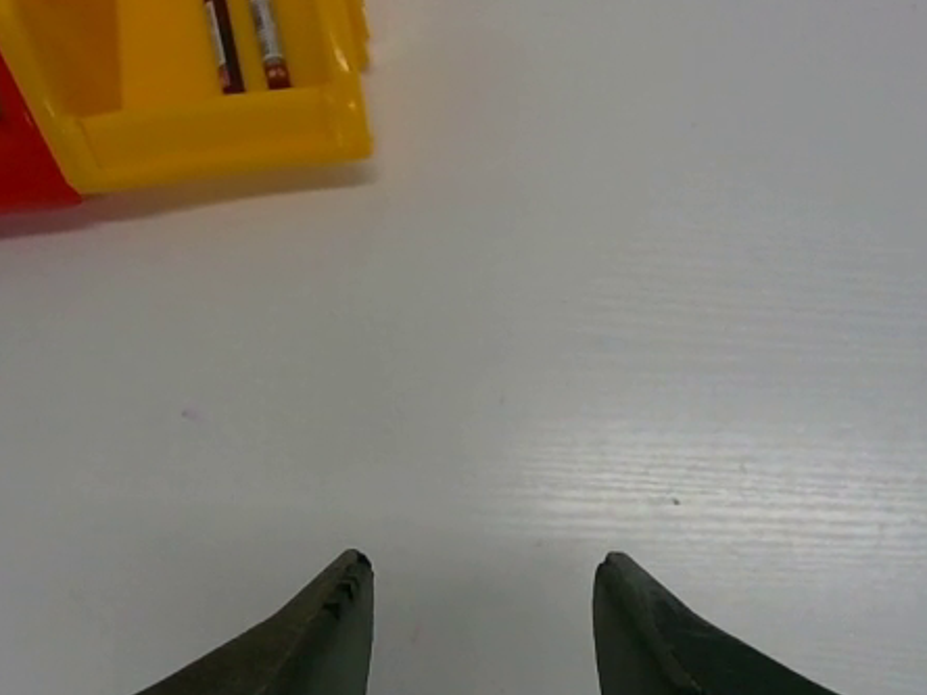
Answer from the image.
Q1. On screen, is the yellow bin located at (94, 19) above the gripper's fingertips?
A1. yes

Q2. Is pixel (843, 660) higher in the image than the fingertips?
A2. no

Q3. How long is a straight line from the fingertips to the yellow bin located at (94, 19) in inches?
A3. 12.2 inches

